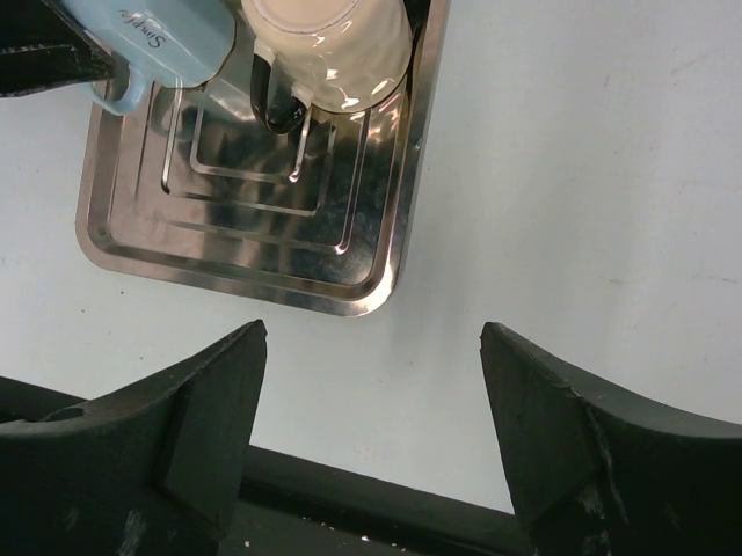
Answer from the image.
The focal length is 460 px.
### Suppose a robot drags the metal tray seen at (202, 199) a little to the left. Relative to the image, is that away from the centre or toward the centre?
away from the centre

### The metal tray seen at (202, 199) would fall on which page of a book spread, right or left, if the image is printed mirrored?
right

